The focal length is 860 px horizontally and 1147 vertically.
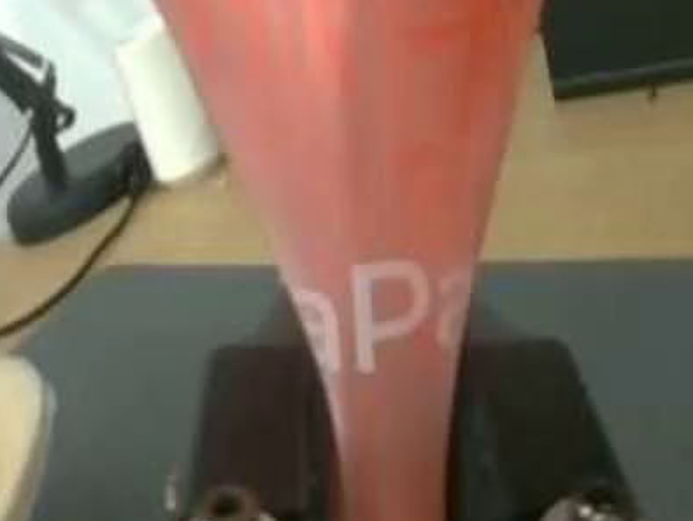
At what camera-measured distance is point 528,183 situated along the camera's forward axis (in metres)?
0.480

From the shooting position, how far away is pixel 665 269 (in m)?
0.370

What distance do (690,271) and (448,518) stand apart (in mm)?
284

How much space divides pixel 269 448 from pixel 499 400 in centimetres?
2.9

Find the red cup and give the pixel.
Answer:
(372, 57)

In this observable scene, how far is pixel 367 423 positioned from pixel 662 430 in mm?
221

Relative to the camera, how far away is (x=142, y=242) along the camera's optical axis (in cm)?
64.6

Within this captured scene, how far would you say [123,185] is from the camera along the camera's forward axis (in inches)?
29.47

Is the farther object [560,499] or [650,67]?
[650,67]

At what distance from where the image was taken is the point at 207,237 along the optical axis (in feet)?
1.976

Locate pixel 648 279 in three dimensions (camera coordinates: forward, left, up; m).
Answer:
(0.368, -0.127, -0.006)

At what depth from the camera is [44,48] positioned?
42.71 inches

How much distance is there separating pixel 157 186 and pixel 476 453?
0.662 m

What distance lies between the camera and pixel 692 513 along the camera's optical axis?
26.7cm

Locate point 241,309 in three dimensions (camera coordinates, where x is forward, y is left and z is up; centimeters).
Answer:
(49.3, 6.2, -2.2)

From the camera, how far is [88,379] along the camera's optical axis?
1.634 feet

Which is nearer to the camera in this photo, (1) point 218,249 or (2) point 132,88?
(1) point 218,249
